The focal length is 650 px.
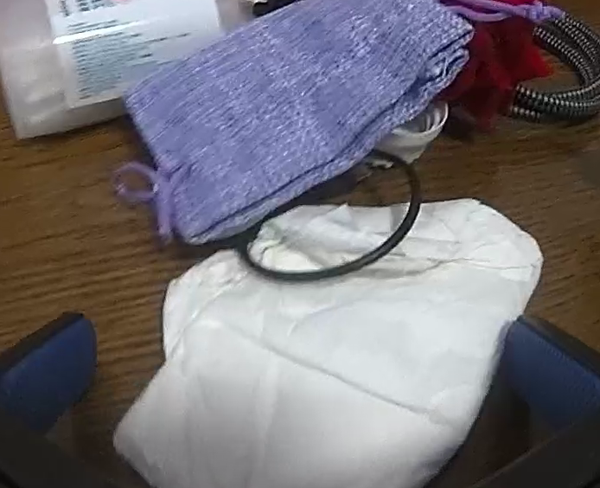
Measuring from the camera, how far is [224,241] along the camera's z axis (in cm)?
18.4

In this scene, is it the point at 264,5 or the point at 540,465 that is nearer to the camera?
the point at 540,465

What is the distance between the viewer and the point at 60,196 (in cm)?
19.9

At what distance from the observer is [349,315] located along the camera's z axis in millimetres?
151

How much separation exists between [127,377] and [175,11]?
11.8 cm

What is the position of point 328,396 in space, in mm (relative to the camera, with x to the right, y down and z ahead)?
(6, 32, 134)

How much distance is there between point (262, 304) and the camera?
0.15 metres

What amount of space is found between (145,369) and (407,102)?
0.311 feet

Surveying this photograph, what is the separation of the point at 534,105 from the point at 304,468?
147 mm

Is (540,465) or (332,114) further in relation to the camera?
(332,114)

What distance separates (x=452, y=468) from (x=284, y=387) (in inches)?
1.70

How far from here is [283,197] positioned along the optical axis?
6.51 inches

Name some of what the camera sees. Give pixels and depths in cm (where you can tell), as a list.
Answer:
- crumpled white cloth [350, 348]: 14.5 cm
- clear plastic box [99, 36]
- purple knit pouch [298, 105]: 16.9 cm
- black hair tie [333, 235]

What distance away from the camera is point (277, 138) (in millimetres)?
167

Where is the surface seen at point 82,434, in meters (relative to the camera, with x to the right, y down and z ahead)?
(-0.051, 0.046, 0.143)

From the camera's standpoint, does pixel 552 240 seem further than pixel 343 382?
Yes

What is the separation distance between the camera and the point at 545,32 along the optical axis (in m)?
0.26

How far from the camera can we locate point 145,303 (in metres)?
0.17
